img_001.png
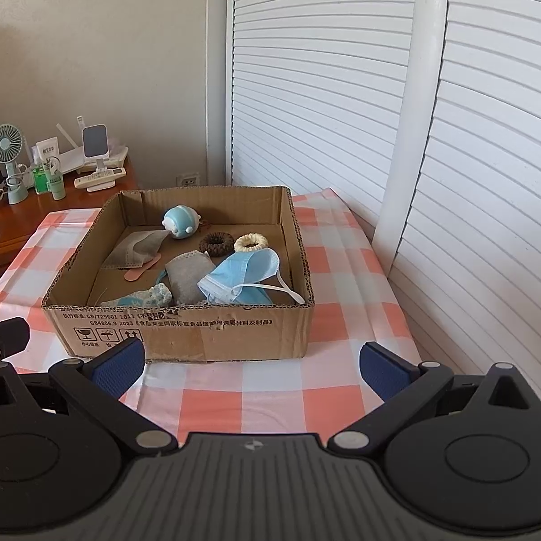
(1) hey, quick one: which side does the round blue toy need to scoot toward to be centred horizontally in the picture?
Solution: right
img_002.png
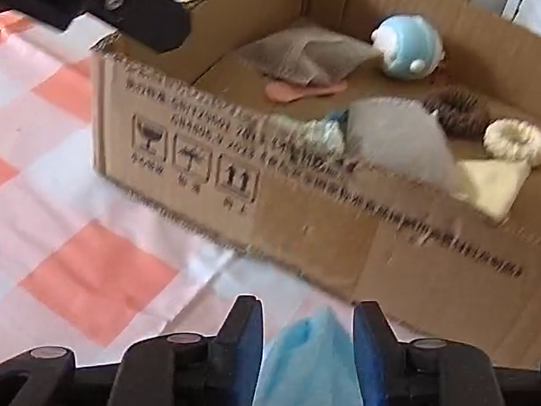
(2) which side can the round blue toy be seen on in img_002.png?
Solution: right
